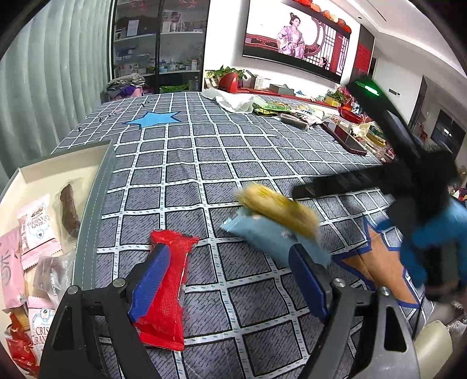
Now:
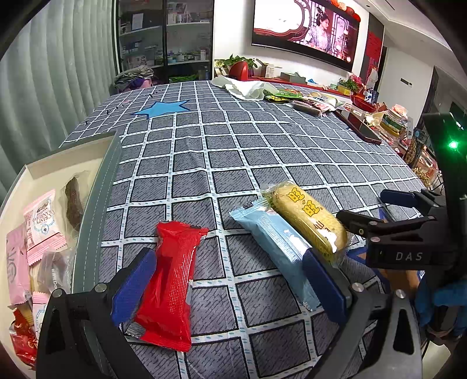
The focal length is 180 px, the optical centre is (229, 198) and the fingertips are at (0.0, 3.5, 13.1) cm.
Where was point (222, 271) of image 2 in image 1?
[214, 276]
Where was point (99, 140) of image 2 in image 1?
[94, 148]
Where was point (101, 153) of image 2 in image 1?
[95, 160]
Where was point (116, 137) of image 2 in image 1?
[111, 146]
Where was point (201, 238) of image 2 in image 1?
[193, 246]
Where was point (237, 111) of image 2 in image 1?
[227, 124]
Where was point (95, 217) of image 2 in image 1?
[92, 224]
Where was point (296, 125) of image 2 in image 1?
[283, 138]
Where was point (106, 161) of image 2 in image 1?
[102, 169]
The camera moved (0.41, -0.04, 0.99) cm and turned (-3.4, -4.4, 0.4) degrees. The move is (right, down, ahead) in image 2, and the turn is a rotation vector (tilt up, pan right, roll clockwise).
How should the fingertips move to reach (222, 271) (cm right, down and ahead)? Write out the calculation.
Same point in image 1: (214, 276)
Lens distortion: small
Without the rotation = (214, 276) rotated by (3.4, 4.4, -0.4) degrees = (229, 263)
Parallax in y = 263 - 271 = -8 px, too small to triangulate
Estimated depth ≈ 11.8 cm
Right of the camera ≈ -0.5 cm
Down from the camera ≈ 5.1 cm
Offset = (right, down, depth) - fingertips = (-0.5, 5.1, 11.8) - (0.0, 3.5, 13.1) = (-0.5, 1.6, -1.3) cm
Would closing now pinch that exact spot? maybe
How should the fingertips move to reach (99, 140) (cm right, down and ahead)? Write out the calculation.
Same point in image 1: (94, 148)
Lens distortion: too large to triangulate
Estimated depth ≈ 18.4 cm
Right of the camera ≈ -17.2 cm
Down from the camera ≈ -7.7 cm
Offset = (right, down, depth) - fingertips = (-17.2, -7.7, 18.4) - (0.0, 3.5, 13.1) = (-17.2, -11.2, 5.3) cm
Would closing now pinch that exact spot? no
